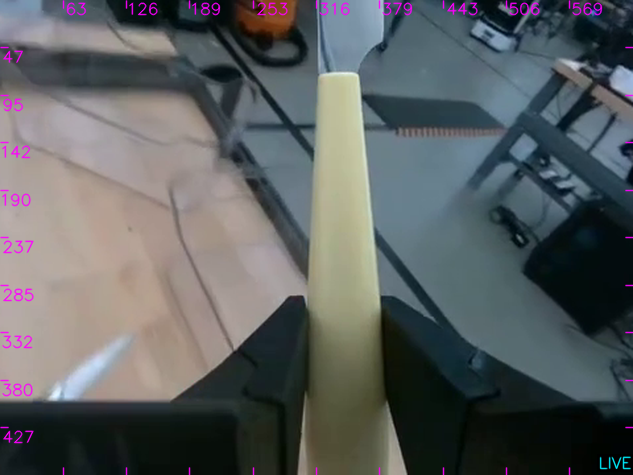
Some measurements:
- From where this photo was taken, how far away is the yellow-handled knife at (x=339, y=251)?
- roughly 10 cm
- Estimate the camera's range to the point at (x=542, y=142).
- roughly 240 cm
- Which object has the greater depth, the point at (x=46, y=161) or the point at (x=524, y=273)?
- the point at (x=524, y=273)
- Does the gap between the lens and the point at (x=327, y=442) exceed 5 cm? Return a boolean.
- true
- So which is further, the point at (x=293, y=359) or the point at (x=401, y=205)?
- the point at (x=401, y=205)
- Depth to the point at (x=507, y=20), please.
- roughly 524 cm
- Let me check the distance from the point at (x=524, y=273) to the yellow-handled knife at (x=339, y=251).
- roughly 250 cm
